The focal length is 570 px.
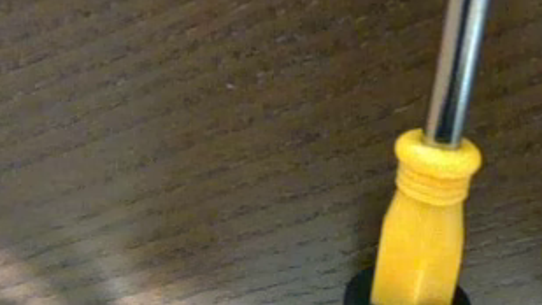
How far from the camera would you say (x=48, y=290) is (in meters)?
0.107

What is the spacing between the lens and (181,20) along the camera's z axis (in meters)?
0.082

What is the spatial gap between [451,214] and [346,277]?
27 mm

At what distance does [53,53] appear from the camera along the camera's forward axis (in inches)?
3.47

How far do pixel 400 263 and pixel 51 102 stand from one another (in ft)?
0.184

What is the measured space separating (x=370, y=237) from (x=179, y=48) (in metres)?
0.039

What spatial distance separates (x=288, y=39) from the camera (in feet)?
0.258

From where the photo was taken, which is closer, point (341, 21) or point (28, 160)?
point (341, 21)

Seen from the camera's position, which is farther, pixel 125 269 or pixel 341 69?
pixel 125 269

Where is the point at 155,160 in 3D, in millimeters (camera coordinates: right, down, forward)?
(-17, 1, 91)

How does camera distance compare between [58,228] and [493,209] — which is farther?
[58,228]

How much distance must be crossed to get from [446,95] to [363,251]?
0.102ft

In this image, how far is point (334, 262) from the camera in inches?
3.60

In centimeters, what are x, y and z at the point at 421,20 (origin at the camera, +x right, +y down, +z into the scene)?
(2.0, -1.7, 7.3)

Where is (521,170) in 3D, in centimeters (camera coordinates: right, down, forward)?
(3.6, 0.3, 7.7)

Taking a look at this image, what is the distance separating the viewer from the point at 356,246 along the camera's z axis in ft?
0.291

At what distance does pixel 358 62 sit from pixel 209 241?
0.125 feet

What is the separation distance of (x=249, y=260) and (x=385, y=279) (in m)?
0.027

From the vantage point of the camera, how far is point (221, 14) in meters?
0.079

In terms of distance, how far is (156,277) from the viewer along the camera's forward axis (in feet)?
0.329

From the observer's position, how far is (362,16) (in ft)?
0.245
